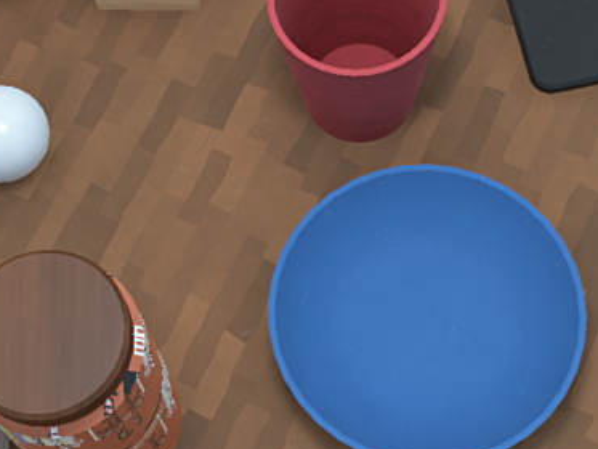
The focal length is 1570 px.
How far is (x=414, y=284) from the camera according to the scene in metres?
0.753

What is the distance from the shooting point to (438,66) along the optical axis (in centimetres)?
79.6

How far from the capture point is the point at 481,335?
743 mm

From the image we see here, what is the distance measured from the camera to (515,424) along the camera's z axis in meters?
0.710

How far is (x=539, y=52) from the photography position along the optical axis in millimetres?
786

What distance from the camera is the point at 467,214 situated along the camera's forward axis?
0.753 meters

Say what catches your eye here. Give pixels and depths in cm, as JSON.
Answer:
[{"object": "bowl", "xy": [427, 316], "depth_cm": 74.7}, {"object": "jar", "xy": [69, 372], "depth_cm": 59.2}]
